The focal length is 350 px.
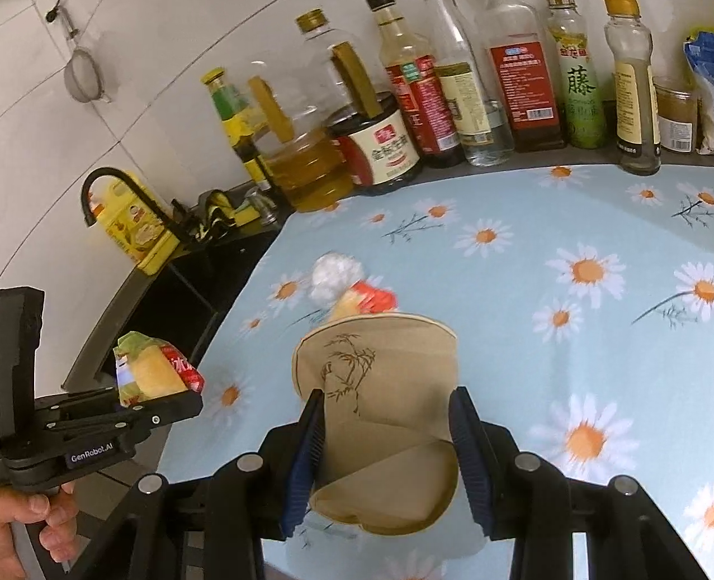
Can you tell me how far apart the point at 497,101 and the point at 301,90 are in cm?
24.3

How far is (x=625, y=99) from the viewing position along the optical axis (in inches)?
8.52

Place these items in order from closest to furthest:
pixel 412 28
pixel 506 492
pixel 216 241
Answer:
pixel 506 492 → pixel 412 28 → pixel 216 241

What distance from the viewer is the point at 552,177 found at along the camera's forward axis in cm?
31.4

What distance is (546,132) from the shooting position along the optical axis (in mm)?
334

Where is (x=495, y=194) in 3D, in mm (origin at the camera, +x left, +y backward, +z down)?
(-145, -336, -104)

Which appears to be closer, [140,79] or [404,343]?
[404,343]

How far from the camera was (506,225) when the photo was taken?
0.975 ft

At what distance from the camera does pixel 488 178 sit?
360mm

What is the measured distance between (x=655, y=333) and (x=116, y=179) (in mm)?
931

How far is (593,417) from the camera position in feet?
0.51

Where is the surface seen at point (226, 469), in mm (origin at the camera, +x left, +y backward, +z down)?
(33, -71, 42)

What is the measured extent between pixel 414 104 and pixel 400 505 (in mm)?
398

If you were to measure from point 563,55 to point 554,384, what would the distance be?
0.34m

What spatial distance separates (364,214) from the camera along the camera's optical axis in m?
0.42

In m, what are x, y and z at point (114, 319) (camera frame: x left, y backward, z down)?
(0.550, -0.634, 0.055)

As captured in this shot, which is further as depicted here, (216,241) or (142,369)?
(216,241)

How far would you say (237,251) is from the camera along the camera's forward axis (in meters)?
0.59

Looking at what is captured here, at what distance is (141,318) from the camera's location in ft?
2.13

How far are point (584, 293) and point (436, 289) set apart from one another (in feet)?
0.40

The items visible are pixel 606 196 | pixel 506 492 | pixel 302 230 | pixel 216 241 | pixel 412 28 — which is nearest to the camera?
pixel 506 492

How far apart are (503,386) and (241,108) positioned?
513 millimetres

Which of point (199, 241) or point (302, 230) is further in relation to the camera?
point (199, 241)
